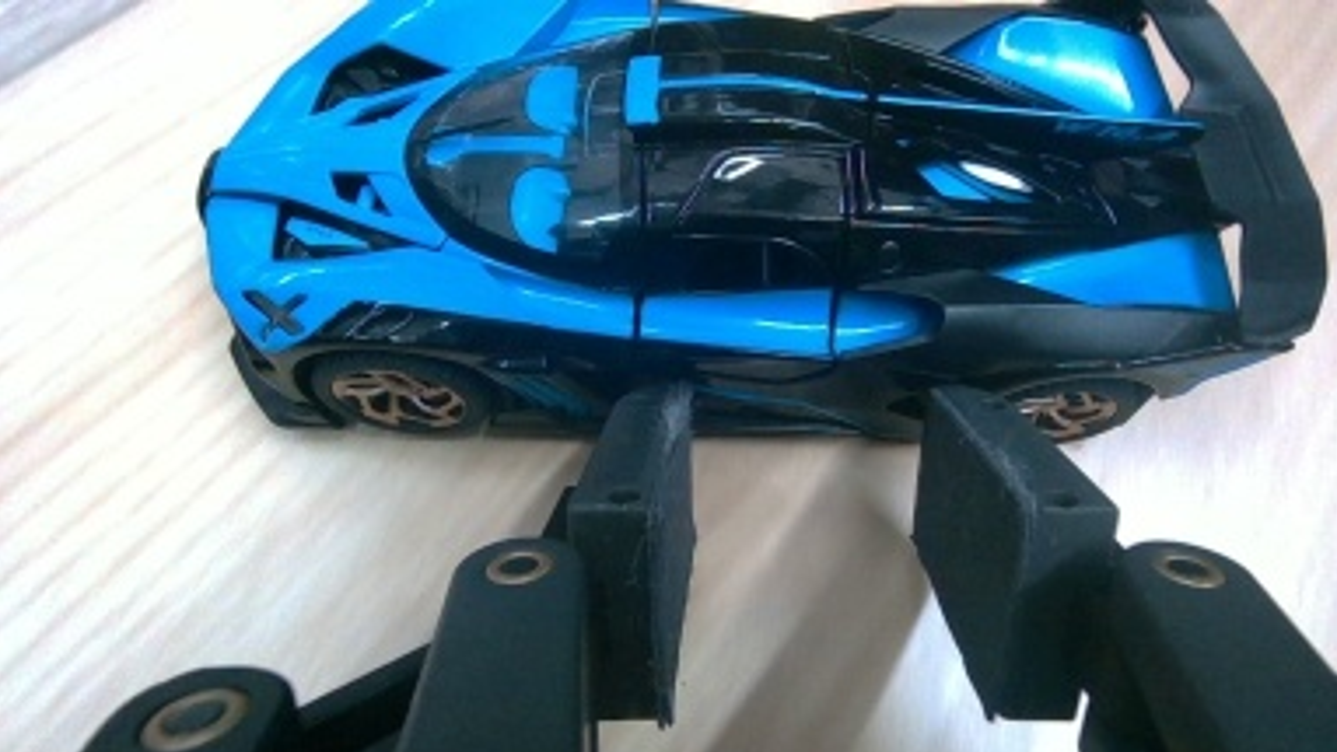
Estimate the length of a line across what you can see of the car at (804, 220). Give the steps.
Real span ≈ 13.6 cm
Endpoints: (204, 220), (1317, 220)
Span in pixels = 1317 - 204 = 1113 px
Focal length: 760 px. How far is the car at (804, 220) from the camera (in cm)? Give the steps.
Depth = focal length · real span / span in pixels = 760 · 13.6 / 1113 = 9.3 cm
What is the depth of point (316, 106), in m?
0.09
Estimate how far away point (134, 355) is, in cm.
11.4
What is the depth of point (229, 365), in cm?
11.5
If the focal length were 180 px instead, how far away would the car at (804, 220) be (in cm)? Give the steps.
Depth = focal length · real span / span in pixels = 180 · 13.6 / 1113 = 2.2 cm
